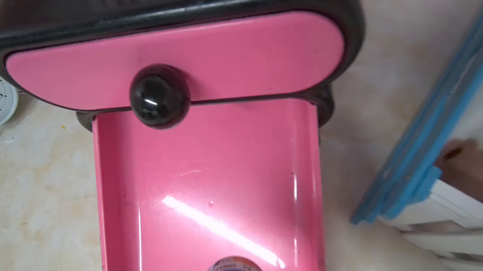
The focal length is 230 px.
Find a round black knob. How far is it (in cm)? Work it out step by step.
Location: (159, 89)
Endpoints: (130, 100), (188, 93)
Apparent size = √((188 − 130)² + (100 − 93)²) = 58 px
Actual size ≈ 2.9 cm
Distance = focal length × actual size ÷ apparent size = 230 × 2.9 ÷ 58 = 11.5 cm
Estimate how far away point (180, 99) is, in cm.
11.8
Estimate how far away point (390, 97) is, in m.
0.254
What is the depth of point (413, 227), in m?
0.190
